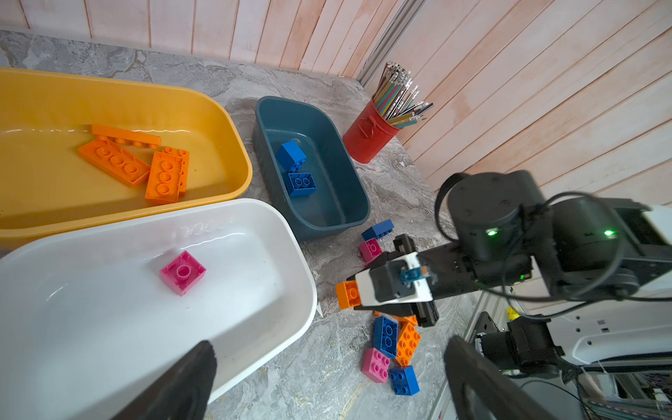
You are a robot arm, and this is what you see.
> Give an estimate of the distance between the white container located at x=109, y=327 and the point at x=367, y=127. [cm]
~49.9 cm
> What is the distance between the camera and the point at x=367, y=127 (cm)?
~51.4 cm
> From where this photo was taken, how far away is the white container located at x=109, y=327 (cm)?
~22.1 cm
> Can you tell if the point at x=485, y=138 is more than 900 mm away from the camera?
no
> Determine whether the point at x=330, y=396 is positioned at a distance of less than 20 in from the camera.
yes
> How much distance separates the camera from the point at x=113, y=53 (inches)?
~13.9 in
